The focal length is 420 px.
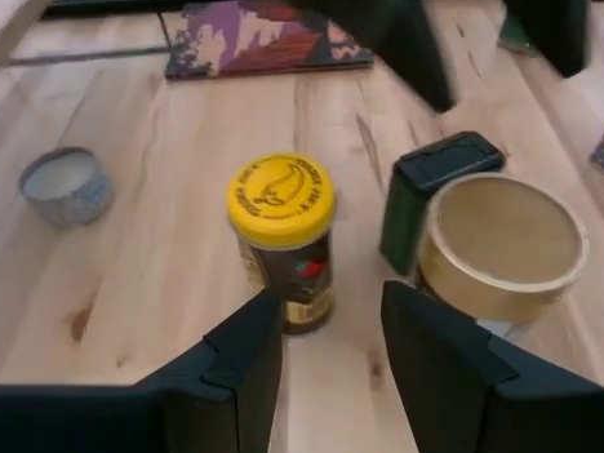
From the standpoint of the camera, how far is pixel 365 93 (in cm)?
40.2

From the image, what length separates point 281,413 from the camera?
0.742 feet

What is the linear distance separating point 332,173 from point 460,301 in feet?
0.639

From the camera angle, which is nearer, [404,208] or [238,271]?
[404,208]

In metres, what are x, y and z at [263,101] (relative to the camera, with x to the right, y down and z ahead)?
(-0.037, -0.120, 0.402)

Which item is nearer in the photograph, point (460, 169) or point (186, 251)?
point (460, 169)

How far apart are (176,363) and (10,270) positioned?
0.297 metres

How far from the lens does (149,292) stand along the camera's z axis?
0.278m

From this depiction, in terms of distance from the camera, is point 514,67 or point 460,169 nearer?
point 460,169

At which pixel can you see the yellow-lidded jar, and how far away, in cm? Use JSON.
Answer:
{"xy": [281, 235], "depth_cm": 17.1}

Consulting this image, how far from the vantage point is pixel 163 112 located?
0.401 metres

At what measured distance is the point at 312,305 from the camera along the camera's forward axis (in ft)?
0.736

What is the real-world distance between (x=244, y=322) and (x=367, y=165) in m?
0.276

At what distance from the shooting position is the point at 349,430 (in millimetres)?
219

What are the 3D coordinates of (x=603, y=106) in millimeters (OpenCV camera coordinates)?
(268, -107, 374)

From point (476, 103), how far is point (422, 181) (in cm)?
21.3

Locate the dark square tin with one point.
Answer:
(427, 191)

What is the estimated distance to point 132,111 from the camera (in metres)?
0.403

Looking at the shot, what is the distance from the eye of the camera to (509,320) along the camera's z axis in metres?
0.157
